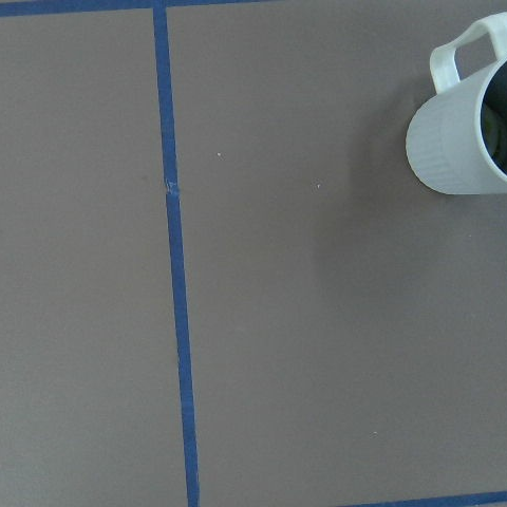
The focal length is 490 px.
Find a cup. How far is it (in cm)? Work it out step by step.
Pixel: (473, 119)
Edge pixels: (472, 24), (472, 194)
Size in the image = 194 - 24 = 170 px
Real size ~ 10.9 cm
Distance from the camera = focal length * real size / size in the image = 490 * 10.9 / 170 = 31.4 cm
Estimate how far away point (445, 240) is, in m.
0.37
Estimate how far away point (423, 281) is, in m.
0.38
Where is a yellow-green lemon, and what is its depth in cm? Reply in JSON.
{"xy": [493, 125], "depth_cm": 36.7}
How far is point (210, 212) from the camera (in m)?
0.37
